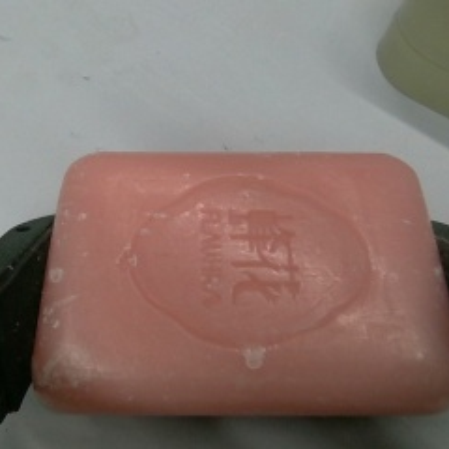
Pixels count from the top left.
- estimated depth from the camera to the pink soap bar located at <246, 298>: 6.9 centimeters
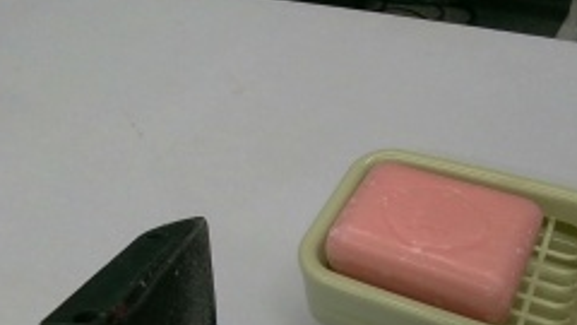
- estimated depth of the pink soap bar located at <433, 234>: 20.3 centimeters
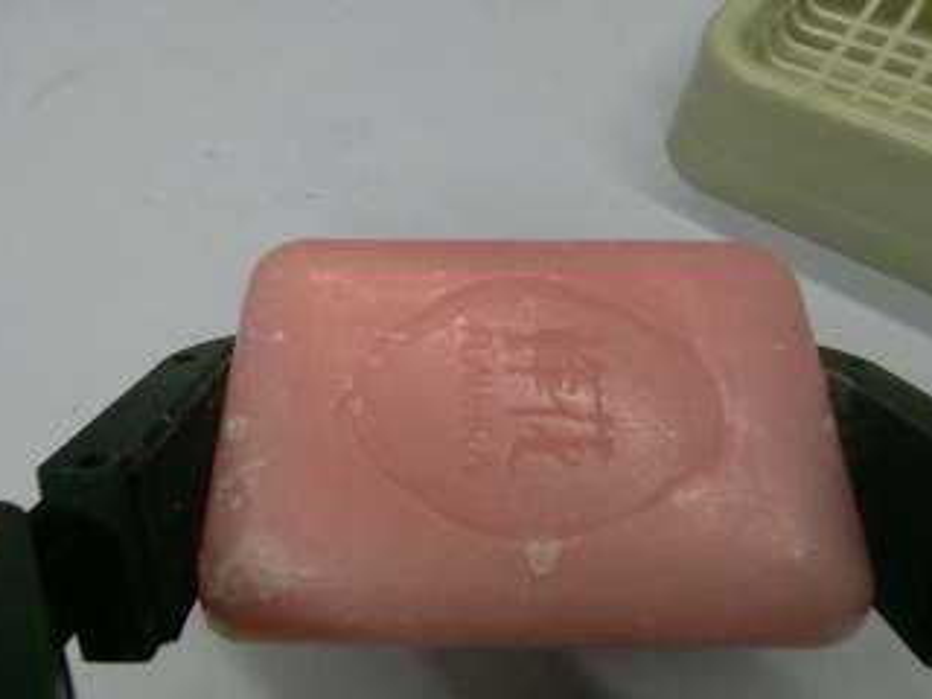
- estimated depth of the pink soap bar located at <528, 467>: 6.9 centimeters
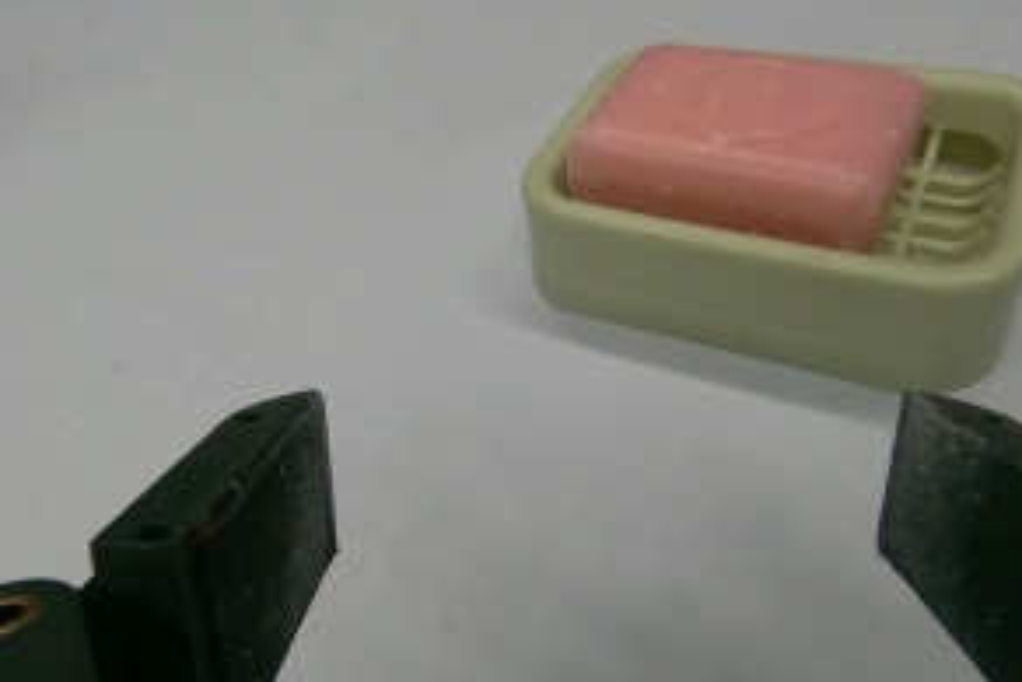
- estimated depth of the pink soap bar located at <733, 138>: 17.7 centimeters
